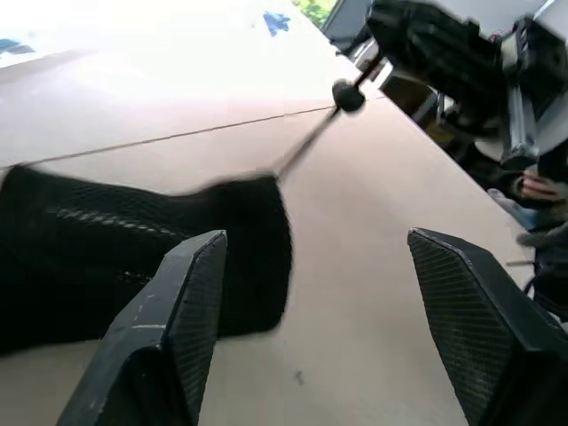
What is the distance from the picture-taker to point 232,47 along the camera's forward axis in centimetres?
46.7

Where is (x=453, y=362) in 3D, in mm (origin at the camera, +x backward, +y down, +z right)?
(-76, 32, 37)

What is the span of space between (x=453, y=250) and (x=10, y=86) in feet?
0.96

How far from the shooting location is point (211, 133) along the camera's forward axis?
330 millimetres

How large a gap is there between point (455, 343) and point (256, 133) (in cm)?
32.1

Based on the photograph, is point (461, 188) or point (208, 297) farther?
point (461, 188)

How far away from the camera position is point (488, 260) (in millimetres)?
74

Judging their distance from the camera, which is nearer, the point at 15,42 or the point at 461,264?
the point at 461,264

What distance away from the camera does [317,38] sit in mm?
663

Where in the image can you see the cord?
[307, 146]

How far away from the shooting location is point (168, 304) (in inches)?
2.50

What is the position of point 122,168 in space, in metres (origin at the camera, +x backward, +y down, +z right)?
(-0.248, -0.033, -0.115)

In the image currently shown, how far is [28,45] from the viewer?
0.881 ft

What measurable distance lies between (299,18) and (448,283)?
72.4 cm

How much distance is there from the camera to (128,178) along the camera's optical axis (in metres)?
0.24

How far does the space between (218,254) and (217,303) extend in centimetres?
1.3

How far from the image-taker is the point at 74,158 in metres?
0.23

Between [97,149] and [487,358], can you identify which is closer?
[487,358]
